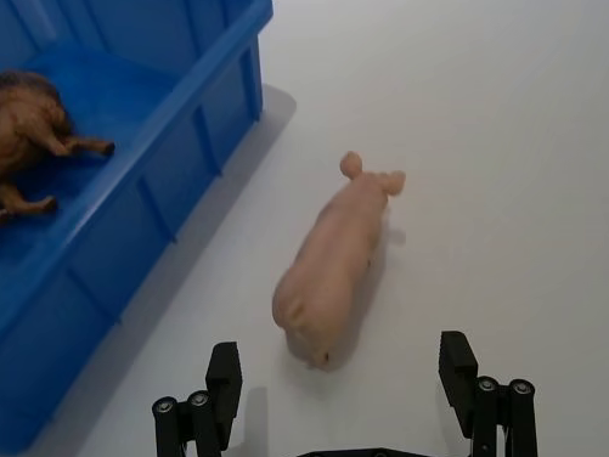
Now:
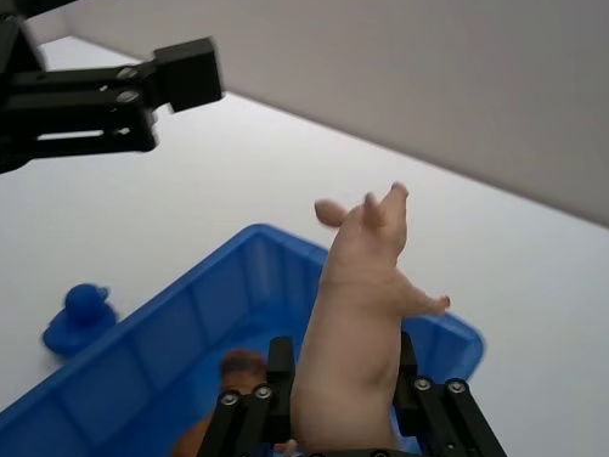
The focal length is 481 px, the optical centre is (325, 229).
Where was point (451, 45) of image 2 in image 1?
out of view
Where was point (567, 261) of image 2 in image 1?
out of view
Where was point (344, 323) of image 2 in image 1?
moved
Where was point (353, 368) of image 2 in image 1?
moved
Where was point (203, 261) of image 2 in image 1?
out of view
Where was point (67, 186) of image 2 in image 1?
out of view
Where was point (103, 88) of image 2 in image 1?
moved
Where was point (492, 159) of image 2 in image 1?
out of view
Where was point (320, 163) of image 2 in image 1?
out of view
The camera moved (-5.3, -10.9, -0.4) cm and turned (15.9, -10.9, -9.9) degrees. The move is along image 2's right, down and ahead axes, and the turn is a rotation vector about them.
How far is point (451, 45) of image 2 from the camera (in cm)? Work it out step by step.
Same point in image 1: out of view, so can't triangulate
Depth by eye: about 45.9 cm
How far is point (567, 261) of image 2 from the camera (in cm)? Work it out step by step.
Same point in image 1: out of view, so can't triangulate
Depth by eye: about 41.6 cm
